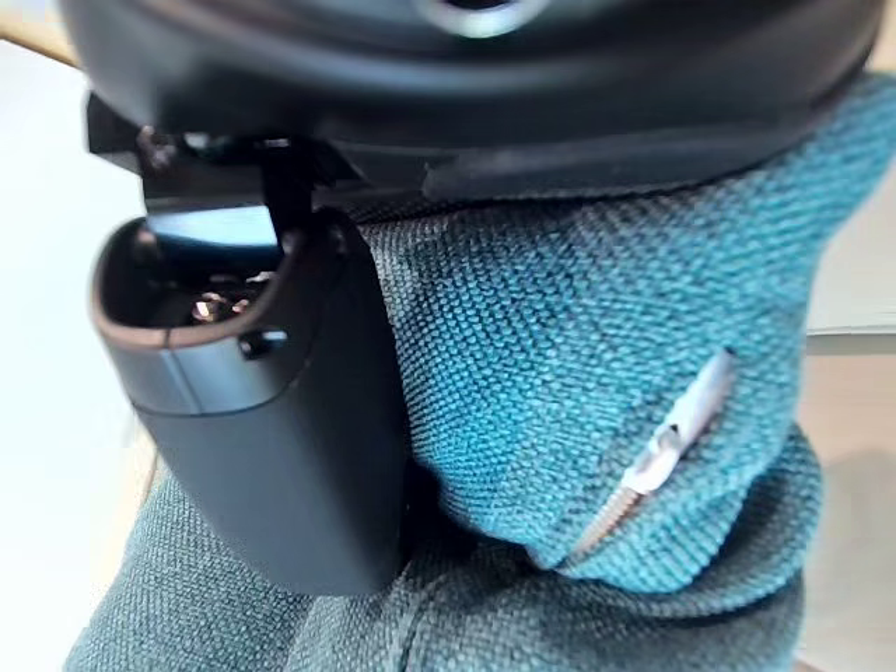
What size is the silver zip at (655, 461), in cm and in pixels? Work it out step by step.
Actual size ≈ 3.7 cm
Endpoints: (587, 556), (732, 358)
Size in the image = √((732 − 587)² + (556 − 358)²) = 245 px
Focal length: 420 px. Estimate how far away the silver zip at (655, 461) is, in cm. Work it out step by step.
Depth = focal length × actual size / size in the image = 420 × 3.7 / 245 = 6.3 cm
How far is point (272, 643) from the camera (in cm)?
8.3
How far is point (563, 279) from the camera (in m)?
0.06
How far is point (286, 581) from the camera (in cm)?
7.1
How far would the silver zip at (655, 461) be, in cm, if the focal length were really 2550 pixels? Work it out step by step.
Depth = focal length × actual size / size in the image = 2550 × 3.7 / 245 = 38.5 cm
